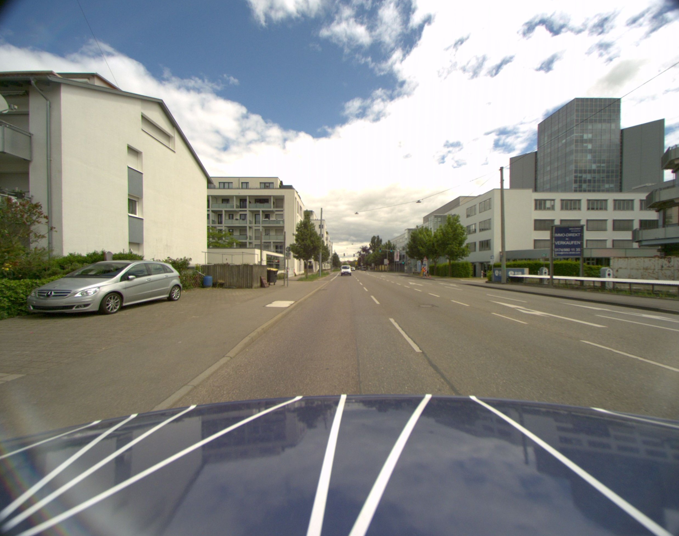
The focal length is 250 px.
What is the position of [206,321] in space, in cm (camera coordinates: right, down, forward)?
(-382, 154, 732)

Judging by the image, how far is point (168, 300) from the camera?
9.76 m

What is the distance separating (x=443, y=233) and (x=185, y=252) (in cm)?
3078

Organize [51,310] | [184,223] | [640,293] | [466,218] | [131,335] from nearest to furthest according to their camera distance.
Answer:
[131,335] < [51,310] < [640,293] < [184,223] < [466,218]

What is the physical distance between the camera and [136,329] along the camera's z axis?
6.22 metres

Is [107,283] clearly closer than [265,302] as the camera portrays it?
Yes

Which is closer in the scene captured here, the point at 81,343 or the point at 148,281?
the point at 81,343

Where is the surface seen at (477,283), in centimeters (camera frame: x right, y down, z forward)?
(1180, 138, 2120)

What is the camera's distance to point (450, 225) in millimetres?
33859

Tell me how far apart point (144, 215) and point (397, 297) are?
1561 cm

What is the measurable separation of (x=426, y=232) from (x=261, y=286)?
39749 millimetres

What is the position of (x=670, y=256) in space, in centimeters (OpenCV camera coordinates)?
(2784, -97, 2049)

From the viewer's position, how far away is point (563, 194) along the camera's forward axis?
4467cm

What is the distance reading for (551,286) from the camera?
54.2 ft

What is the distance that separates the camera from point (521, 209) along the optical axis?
141 ft

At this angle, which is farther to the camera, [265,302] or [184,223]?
[184,223]

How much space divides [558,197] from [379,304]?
174 ft

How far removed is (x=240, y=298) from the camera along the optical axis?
12.2 metres

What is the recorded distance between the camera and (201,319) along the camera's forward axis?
7.60 metres

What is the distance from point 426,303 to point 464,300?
1.96 metres

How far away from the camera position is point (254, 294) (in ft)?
45.7

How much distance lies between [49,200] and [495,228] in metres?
50.9

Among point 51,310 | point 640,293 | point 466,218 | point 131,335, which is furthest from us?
point 466,218
